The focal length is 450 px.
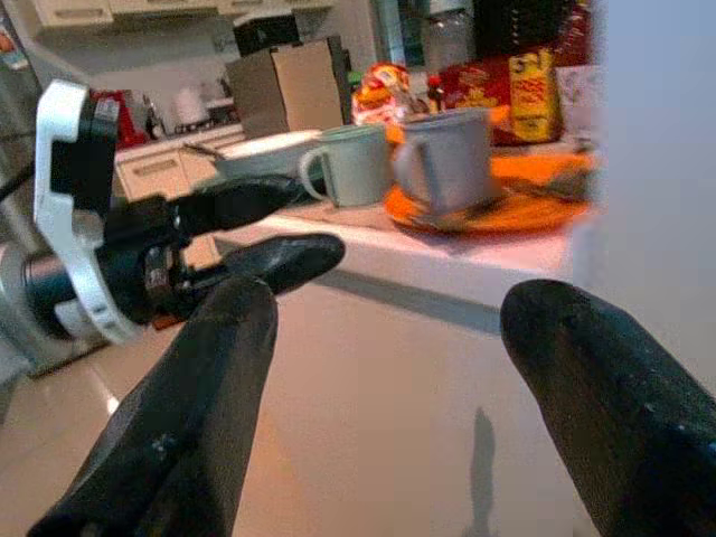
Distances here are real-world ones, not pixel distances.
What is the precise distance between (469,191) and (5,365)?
34.1cm

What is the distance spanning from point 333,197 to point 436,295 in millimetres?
194

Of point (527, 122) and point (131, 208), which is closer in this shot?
point (131, 208)

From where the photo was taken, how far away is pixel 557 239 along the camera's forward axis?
323 mm

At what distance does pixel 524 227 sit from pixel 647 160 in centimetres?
11.8

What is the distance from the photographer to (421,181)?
40.2 centimetres

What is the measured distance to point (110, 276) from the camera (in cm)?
20.2

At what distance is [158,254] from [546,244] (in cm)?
25.3

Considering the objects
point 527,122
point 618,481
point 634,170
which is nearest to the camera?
point 618,481

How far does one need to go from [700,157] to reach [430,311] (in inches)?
9.41

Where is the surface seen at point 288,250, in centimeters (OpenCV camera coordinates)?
(-3.2, -0.6, 20.7)

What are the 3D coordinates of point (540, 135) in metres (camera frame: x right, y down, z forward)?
(0.243, -0.170, 0.601)

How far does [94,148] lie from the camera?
0.583 feet

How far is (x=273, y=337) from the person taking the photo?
0.102m

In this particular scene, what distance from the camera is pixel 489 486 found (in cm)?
44.7

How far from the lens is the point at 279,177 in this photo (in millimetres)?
252

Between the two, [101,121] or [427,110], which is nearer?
[101,121]

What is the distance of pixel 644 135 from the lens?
0.217 metres

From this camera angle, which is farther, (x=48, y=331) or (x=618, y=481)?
(x=48, y=331)

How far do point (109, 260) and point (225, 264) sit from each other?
50 millimetres

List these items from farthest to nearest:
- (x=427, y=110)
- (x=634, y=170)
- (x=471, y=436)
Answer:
(x=427, y=110) > (x=471, y=436) > (x=634, y=170)

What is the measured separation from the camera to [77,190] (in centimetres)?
18.2

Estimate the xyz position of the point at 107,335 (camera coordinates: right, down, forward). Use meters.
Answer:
(-0.114, 0.033, 0.206)
